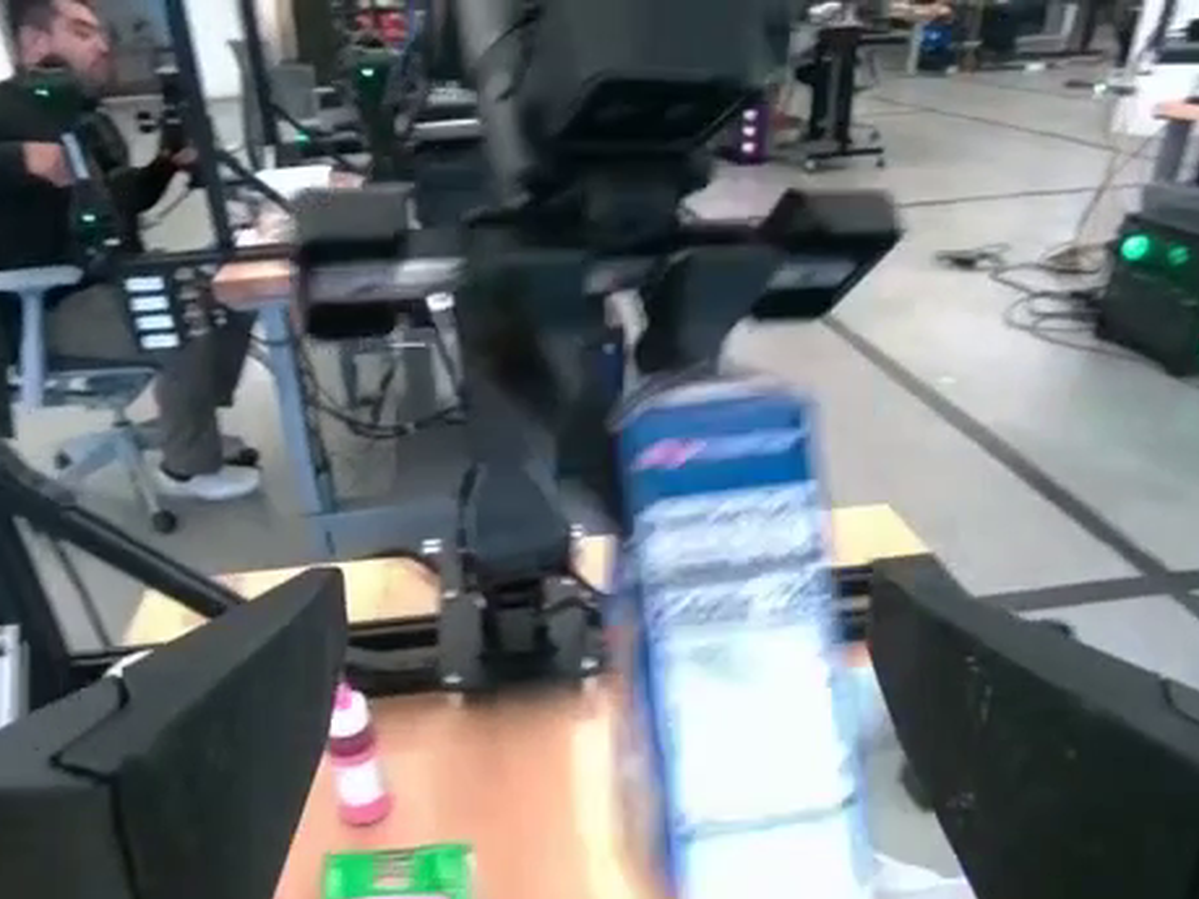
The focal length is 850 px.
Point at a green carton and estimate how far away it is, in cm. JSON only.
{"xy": [392, 889], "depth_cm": 39.2}
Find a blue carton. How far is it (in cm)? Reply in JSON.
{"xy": [738, 689], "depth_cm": 16.8}
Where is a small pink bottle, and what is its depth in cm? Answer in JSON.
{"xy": [363, 793], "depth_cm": 55.3}
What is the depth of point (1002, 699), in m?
0.081
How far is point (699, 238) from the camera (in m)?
0.251
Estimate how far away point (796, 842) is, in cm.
16.2
